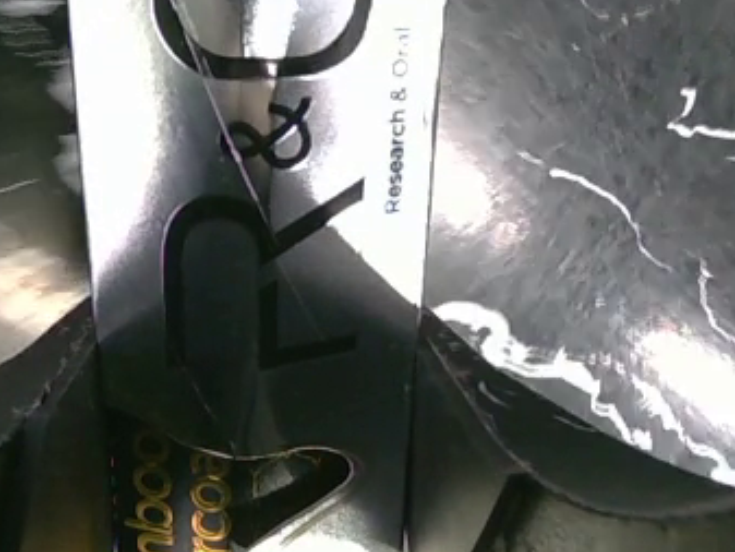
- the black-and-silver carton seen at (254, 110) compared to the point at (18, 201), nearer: the black-and-silver carton seen at (254, 110)
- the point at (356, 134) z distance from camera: 10 cm
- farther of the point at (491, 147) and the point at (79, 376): the point at (491, 147)
